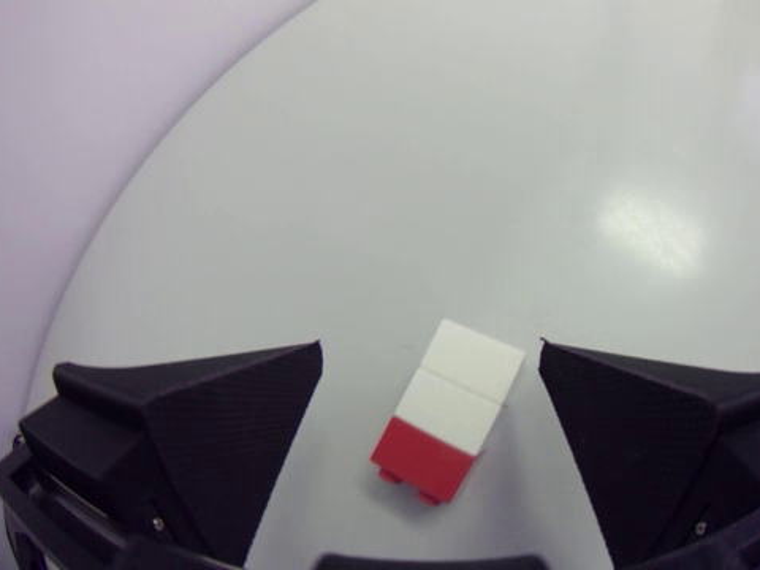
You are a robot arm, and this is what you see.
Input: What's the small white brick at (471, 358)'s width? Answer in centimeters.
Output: It measures about 1.8 cm.
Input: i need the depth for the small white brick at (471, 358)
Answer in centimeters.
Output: Looks like 11.5 cm.
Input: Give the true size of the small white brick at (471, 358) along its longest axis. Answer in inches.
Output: Roughly 1.2 in.
